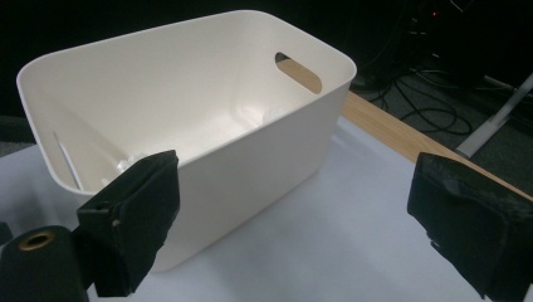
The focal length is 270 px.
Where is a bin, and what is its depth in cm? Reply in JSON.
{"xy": [190, 113], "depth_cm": 37.6}
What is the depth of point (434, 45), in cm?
178.8
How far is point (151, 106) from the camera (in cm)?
33.2
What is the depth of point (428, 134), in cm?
137.7
